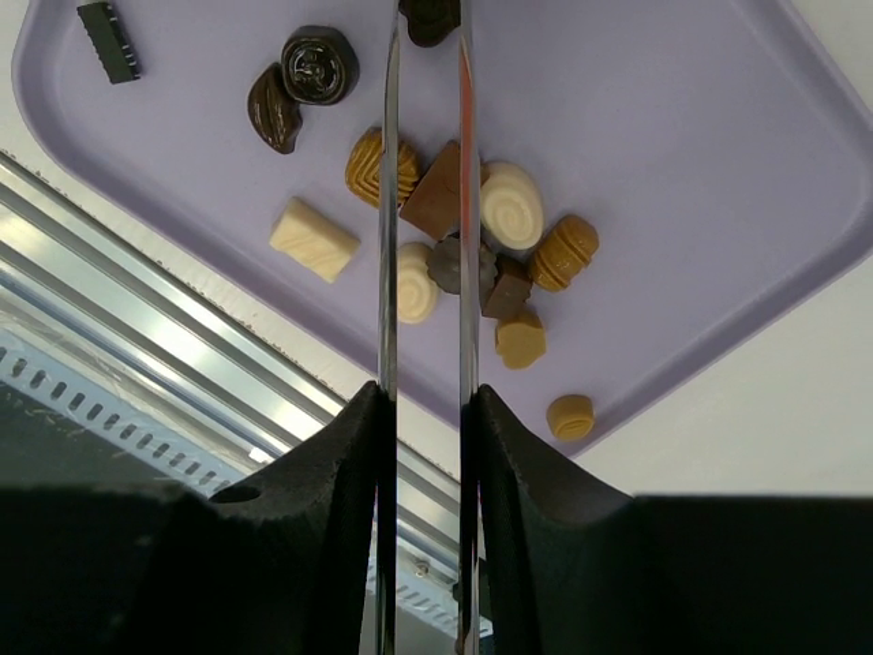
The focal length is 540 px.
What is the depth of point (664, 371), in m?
0.271
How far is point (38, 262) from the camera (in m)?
0.259
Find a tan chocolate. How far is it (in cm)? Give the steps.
Pixel: (570, 244)
Opposite edges: (538, 286), (588, 224)
Size in pixels = √((588 - 538)² + (286 - 224)²) = 80 px
True size ≈ 3.3 cm
Depth = focal length · true size / size in pixels = 540 · 3.3 / 80 = 22.3 cm
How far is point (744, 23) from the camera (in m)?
0.188
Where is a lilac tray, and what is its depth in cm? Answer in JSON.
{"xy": [696, 126], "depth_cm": 20.8}
